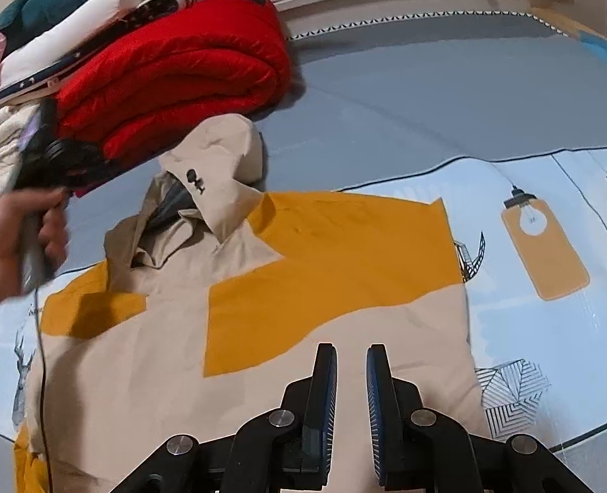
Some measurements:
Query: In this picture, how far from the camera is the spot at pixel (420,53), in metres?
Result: 0.615
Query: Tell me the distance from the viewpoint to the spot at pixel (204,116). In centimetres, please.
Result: 57.9
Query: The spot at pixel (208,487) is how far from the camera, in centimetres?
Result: 6.3
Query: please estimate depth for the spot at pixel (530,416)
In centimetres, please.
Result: 18.2
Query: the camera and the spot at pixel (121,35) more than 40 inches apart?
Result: no
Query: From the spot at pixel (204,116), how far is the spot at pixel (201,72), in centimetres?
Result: 9.7
